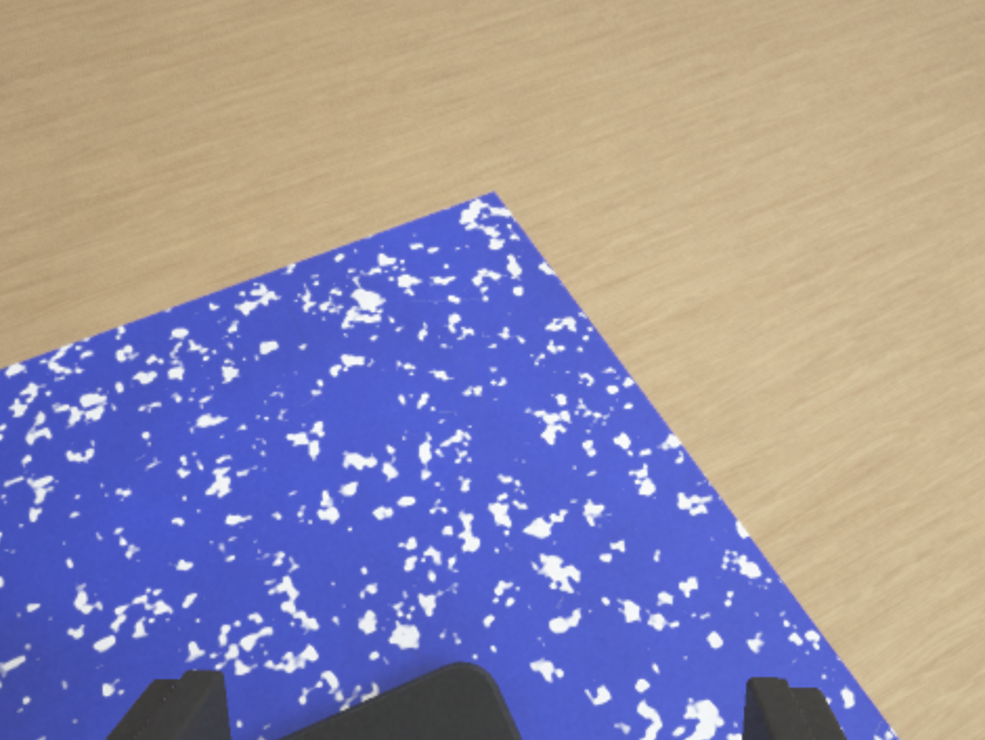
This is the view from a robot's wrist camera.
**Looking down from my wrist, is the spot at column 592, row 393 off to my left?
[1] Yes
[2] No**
2

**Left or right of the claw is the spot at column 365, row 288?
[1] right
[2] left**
2

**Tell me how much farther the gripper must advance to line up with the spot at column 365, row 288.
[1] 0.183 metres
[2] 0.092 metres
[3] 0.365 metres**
1

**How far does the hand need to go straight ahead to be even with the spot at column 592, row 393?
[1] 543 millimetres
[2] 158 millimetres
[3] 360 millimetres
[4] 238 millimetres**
2

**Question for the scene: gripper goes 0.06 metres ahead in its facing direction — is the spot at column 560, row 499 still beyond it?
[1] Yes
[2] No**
1

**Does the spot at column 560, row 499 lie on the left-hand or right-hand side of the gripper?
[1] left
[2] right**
2

